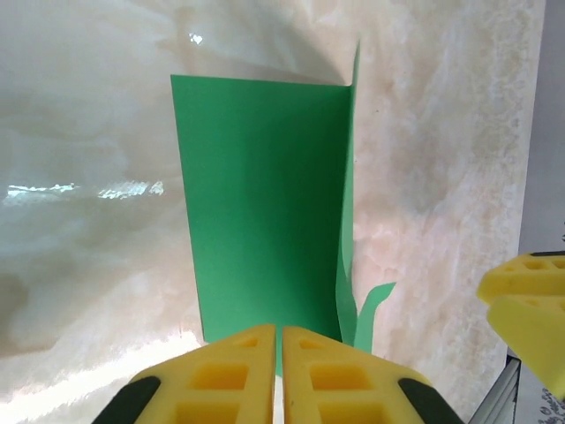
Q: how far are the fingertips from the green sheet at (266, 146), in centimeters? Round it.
8 cm
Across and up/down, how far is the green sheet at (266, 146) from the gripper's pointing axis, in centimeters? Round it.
left by 1 cm; up by 3 cm
